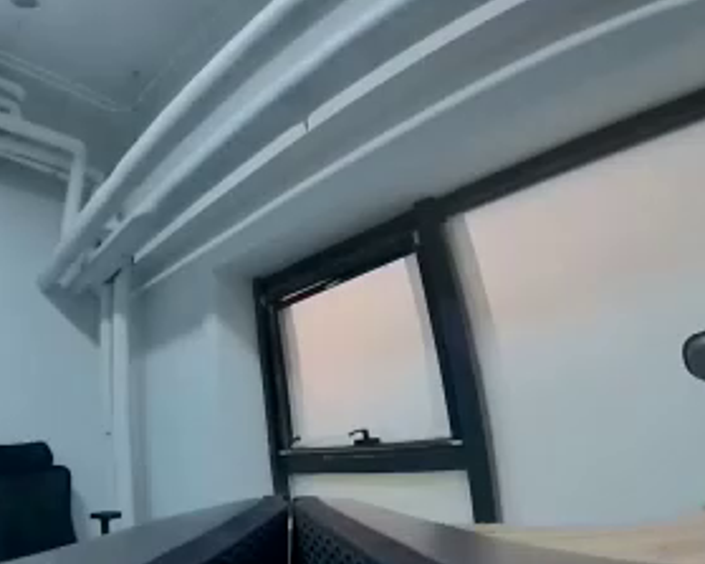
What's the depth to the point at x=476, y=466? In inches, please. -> around 43.8 in
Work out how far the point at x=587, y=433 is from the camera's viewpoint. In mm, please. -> around 1001 mm
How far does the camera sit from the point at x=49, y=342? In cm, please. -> around 168.8 cm
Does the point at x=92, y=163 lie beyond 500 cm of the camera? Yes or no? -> no
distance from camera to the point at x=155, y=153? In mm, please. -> around 1128 mm
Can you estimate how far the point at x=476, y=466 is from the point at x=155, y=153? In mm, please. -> around 1445 mm
